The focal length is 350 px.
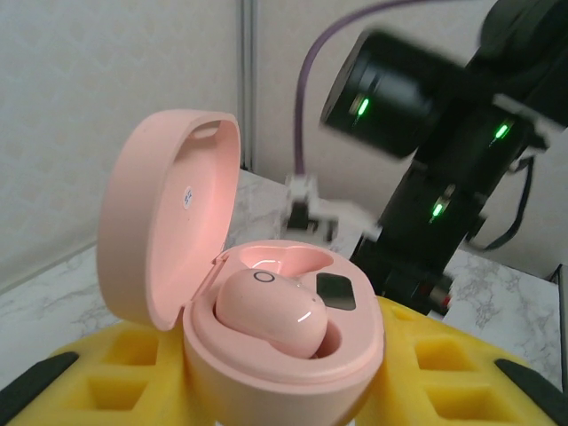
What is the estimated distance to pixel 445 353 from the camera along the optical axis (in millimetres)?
65

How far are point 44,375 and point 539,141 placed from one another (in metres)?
0.272

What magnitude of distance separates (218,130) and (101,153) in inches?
23.63

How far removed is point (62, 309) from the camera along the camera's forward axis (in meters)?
0.489

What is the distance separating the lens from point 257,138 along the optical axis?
0.912 meters

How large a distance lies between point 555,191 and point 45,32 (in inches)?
32.67

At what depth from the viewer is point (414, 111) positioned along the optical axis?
20.0cm

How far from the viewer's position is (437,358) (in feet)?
0.216

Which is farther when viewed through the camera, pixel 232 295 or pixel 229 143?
pixel 229 143

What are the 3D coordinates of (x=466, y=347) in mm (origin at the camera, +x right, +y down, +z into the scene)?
(34, 25, 63)

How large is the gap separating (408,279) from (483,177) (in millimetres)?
78

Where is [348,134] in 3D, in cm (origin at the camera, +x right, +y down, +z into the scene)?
(4.1, -4.8, 21.4)

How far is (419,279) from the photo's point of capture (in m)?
0.210

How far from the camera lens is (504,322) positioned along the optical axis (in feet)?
1.679

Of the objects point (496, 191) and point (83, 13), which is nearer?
point (83, 13)

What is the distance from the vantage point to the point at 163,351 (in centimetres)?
6.1

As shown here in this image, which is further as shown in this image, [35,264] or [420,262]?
[35,264]

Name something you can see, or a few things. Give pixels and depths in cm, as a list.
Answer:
- charging case (284, 354): 5.6 cm
